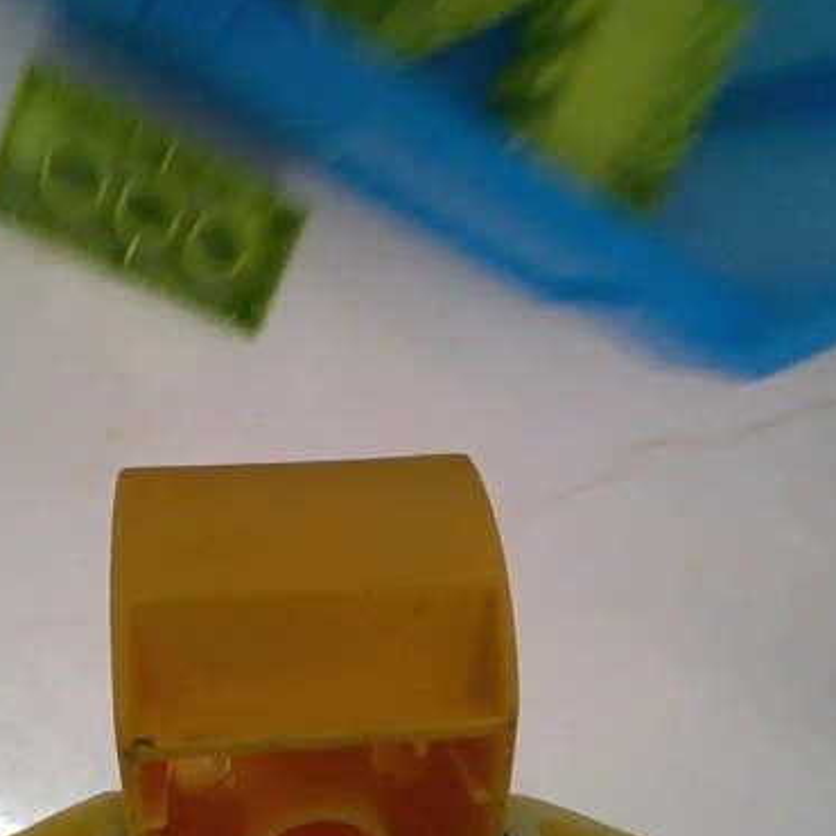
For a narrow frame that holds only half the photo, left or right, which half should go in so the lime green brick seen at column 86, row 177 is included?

left

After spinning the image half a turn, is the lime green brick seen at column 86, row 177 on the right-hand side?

yes

